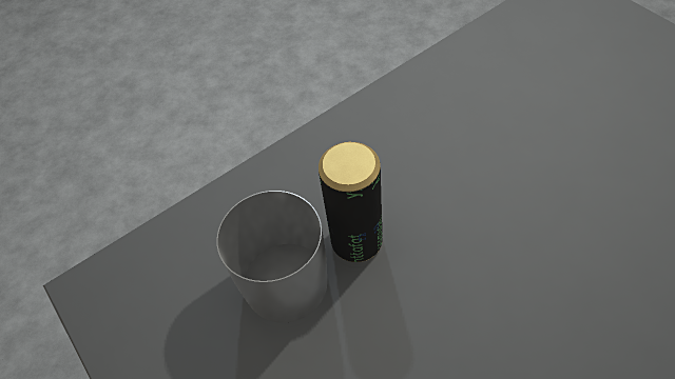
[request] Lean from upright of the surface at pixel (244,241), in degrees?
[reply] 3
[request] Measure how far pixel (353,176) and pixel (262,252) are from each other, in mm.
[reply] 162
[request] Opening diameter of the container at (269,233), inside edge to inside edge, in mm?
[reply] 89
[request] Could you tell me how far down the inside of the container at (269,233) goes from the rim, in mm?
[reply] 90
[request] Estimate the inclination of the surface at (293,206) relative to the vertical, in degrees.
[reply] 1
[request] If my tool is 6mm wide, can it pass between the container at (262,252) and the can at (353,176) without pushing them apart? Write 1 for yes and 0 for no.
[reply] 1
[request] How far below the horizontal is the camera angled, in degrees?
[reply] 55
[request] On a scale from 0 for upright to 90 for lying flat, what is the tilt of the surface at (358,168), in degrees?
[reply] 90
